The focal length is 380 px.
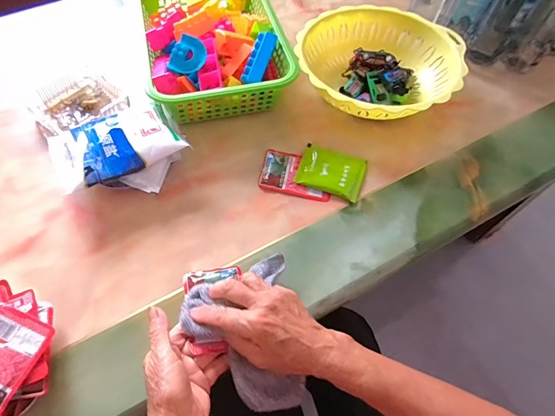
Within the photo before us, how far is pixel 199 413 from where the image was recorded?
0.335 meters

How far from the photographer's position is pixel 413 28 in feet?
2.138

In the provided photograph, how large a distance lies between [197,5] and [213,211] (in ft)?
1.329

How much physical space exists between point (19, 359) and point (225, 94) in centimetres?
40.3

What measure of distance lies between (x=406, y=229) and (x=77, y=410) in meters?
0.430

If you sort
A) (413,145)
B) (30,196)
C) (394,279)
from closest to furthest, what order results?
1. (30,196)
2. (413,145)
3. (394,279)

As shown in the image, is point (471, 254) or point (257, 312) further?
point (471, 254)

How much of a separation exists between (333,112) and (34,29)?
60.5 centimetres

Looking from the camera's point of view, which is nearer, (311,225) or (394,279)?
(311,225)

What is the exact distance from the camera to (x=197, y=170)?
53.0 cm

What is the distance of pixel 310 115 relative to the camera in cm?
60.5

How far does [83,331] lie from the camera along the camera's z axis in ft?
1.315

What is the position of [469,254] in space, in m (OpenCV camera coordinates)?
(0.466, 0.114, 0.990)

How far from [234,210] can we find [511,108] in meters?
0.489

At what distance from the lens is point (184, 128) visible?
0.568 meters

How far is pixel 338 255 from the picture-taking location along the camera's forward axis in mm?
482

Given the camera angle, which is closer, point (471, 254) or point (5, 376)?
point (5, 376)

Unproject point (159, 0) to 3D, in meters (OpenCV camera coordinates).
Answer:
(-0.209, -0.367, 0.643)

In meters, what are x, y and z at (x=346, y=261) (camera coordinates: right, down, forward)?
(0.083, 0.066, 0.479)

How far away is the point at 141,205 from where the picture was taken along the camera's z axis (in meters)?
0.488

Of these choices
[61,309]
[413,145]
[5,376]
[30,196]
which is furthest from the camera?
[413,145]

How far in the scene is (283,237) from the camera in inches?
19.09

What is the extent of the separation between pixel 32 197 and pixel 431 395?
1.711ft
